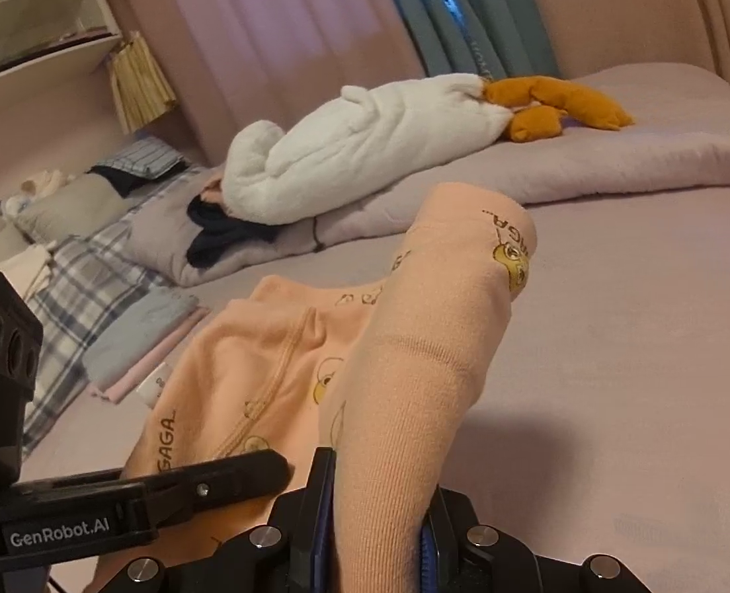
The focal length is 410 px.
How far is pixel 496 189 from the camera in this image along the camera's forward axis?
53.2 centimetres

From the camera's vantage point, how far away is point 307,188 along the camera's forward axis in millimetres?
630

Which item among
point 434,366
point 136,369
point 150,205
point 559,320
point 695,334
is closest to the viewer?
point 434,366

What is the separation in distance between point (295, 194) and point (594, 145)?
17.86 inches

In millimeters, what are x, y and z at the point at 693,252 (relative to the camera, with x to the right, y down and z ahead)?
(330, -59, 313)

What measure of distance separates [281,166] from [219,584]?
0.643m

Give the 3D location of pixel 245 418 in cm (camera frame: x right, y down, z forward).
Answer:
(-5.0, 4.9, 15.8)

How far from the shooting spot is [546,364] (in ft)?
0.932

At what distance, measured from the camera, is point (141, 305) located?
2.276 ft

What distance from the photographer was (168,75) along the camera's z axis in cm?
127.8

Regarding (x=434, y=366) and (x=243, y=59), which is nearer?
(x=434, y=366)

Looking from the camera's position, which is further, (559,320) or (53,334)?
(53,334)

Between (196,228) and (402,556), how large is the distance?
93.8 cm

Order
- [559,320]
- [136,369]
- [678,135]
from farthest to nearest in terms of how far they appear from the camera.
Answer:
[136,369] → [678,135] → [559,320]

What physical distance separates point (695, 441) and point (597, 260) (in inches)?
9.39

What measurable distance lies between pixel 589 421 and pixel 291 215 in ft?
1.856

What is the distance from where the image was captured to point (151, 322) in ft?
2.099

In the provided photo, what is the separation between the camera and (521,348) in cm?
31.2

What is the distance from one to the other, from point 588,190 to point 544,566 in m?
0.523

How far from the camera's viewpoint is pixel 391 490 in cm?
8.3

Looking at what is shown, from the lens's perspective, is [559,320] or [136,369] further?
[136,369]

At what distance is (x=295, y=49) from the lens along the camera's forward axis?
3.908 feet

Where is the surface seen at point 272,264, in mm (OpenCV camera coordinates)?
(-176, -63, 768)
